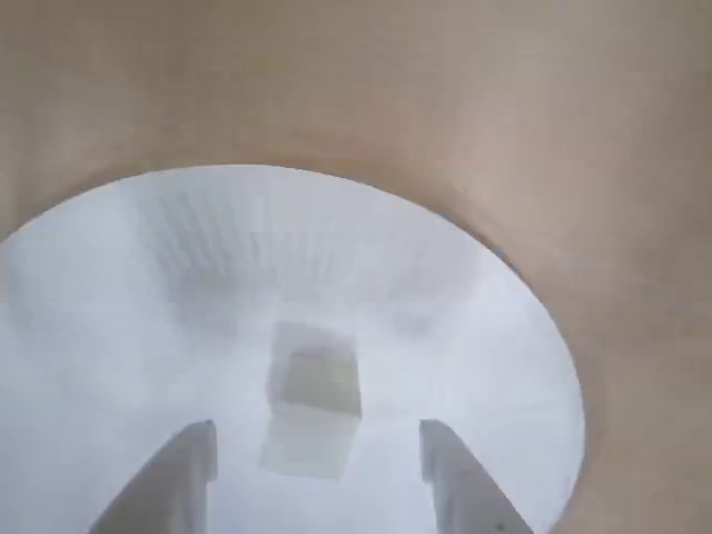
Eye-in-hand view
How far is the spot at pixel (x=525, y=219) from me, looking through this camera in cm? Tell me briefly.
12 cm, roughly.

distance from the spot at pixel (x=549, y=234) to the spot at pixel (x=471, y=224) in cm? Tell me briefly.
Roughly 3 cm in a straight line.

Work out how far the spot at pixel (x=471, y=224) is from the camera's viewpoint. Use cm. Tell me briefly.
About 12 cm.

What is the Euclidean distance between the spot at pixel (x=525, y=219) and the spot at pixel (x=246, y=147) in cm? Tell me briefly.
About 9 cm apart.

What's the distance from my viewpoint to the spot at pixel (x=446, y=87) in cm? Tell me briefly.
11 cm, roughly.

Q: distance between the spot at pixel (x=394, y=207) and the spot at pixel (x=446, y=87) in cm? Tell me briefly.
Looks like 4 cm.

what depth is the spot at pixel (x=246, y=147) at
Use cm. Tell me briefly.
11 cm.

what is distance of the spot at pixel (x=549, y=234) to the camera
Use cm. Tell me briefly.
The camera is 13 cm from the spot at pixel (x=549, y=234).

